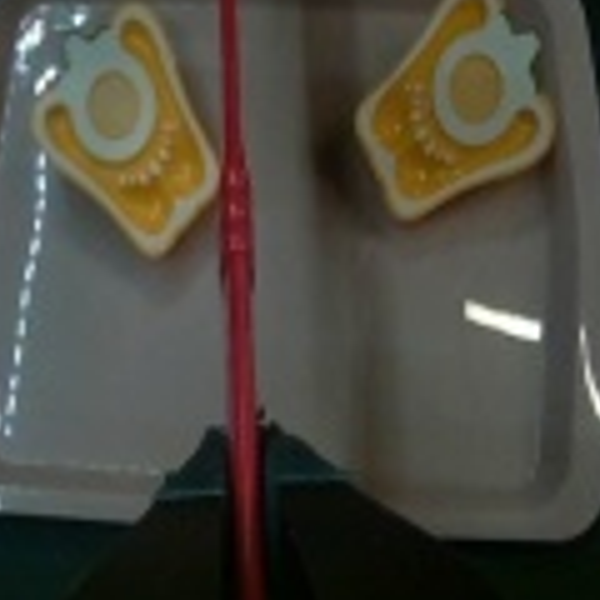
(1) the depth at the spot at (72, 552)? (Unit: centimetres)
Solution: Around 22.9 centimetres.
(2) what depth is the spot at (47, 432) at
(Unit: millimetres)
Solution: Around 234 millimetres.
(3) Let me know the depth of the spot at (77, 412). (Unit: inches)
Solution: Around 9.3 inches.
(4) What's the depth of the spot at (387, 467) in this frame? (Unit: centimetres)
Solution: Around 23.7 centimetres.
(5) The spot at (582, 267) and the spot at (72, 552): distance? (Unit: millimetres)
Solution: Around 167 millimetres.
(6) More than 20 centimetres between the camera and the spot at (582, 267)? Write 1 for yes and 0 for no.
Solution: 1
